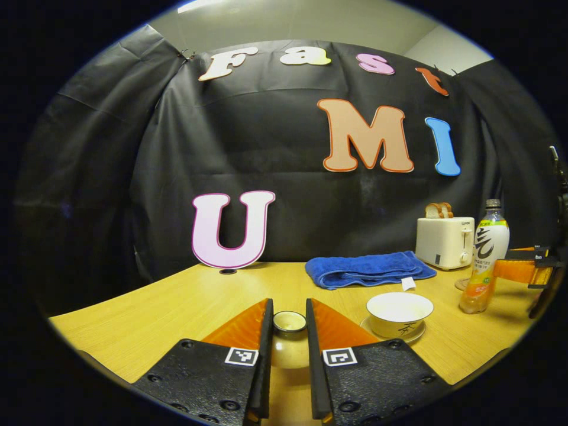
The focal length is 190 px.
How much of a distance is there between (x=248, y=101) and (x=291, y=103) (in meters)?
0.17

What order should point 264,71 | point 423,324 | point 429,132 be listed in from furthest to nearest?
point 264,71 → point 429,132 → point 423,324

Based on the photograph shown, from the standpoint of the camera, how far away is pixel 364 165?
579 mm

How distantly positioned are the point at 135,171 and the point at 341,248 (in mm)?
846

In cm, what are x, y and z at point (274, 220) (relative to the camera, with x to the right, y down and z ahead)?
(-3.1, 3.1, 64.0)

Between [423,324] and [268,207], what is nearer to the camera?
[423,324]

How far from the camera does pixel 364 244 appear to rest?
2.001 feet

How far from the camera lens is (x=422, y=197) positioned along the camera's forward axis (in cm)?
55.9

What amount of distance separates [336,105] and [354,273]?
62.9 centimetres

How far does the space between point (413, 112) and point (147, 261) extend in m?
1.24

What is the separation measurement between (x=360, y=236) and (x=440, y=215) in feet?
0.94

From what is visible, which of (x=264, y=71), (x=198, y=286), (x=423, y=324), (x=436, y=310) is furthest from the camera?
(x=264, y=71)

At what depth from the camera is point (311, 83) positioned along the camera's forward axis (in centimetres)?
59.4

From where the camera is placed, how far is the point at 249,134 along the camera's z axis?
623 millimetres

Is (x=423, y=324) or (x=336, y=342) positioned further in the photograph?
(x=423, y=324)

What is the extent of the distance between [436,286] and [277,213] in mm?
532

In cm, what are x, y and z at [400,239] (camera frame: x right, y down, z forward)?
(41.8, 10.8, 58.0)

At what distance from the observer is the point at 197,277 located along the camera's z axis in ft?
1.47

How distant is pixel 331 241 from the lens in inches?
24.66

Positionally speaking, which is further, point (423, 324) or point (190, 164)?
point (190, 164)

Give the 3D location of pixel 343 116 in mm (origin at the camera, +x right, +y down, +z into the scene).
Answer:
(205, -385, 563)

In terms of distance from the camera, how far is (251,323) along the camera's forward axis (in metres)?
0.09

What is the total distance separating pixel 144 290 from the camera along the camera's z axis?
29.9 centimetres
